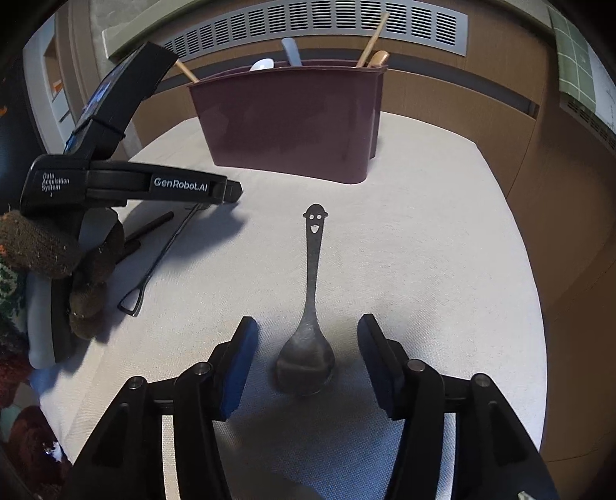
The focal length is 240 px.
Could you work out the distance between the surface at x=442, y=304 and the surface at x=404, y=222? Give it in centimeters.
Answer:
7.1 centimeters
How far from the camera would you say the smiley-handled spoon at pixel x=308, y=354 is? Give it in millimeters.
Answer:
113 millimeters
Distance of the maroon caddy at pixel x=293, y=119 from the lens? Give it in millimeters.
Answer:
169 millimeters
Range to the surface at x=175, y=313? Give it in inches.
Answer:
5.2 inches
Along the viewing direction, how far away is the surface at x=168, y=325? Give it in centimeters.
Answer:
12.6 centimeters
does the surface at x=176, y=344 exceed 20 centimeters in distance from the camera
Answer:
no
